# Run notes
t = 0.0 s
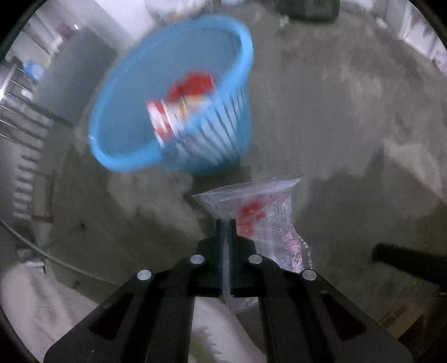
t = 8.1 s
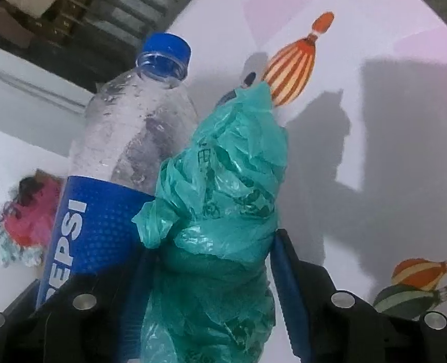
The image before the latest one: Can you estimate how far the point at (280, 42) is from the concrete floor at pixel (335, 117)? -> ~26.0 cm
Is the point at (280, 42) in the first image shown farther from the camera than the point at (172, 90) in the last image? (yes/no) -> yes
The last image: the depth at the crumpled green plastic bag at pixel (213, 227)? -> ~11.1 cm
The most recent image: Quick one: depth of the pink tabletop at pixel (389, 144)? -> ~16.4 cm
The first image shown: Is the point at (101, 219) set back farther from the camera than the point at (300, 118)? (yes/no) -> yes
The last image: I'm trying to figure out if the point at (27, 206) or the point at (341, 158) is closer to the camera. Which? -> the point at (341, 158)
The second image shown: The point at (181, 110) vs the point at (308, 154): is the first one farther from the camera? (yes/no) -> no
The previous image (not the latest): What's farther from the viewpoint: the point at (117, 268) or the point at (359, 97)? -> the point at (117, 268)
